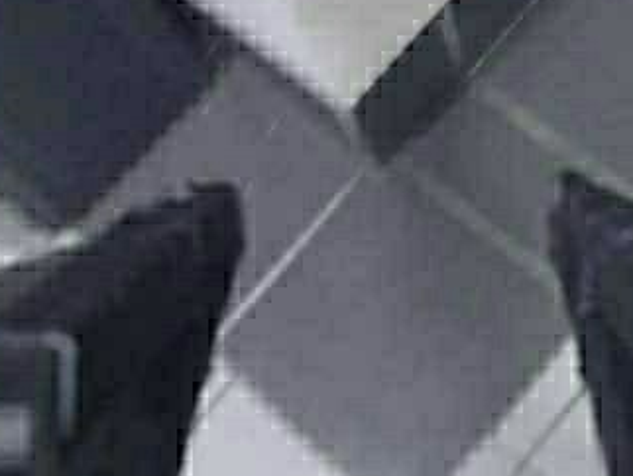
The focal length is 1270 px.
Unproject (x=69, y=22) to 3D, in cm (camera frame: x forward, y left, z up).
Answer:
(113.5, 21.7, 19.1)

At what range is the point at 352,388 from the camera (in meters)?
1.262

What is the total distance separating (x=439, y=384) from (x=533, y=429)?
0.101 meters

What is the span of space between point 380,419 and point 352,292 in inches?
5.19

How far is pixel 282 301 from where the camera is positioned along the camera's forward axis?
130.7cm

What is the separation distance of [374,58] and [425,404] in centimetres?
34.9

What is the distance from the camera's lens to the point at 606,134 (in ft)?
4.177

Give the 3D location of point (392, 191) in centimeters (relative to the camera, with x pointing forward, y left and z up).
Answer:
(131.1, -7.8, 4.8)

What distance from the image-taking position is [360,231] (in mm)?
1308

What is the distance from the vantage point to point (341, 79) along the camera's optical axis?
1.097 meters

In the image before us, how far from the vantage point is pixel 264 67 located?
1.350 m

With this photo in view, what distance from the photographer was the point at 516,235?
1.266 m

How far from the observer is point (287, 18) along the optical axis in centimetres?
97.9

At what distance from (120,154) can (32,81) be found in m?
0.183

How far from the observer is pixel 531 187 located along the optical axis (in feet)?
4.186

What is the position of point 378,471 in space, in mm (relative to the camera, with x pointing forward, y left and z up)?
(1230, -60, -221)

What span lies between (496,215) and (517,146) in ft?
0.252

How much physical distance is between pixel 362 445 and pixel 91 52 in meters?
0.451
